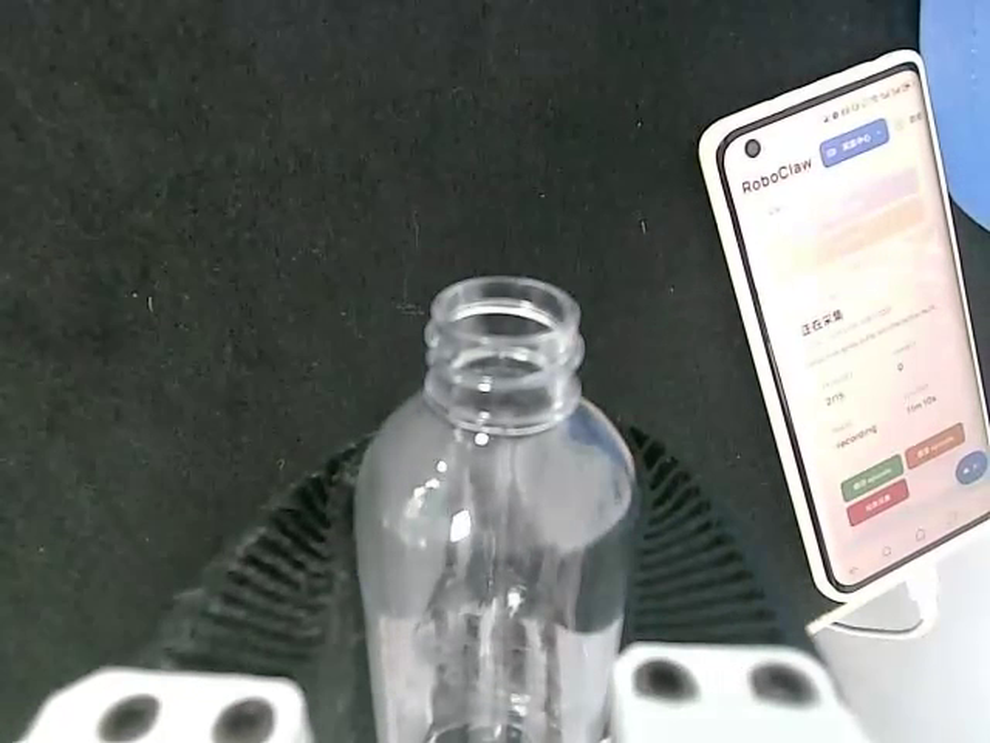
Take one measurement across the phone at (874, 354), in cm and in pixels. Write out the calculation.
Physical span ≈ 15.4 cm
Edges: (804, 87), (929, 559)
Span in pixels = √((929 - 804)² + (559 - 87)²) = 488 px
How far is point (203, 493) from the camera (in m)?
0.185
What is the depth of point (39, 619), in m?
0.183
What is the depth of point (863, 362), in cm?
20.9
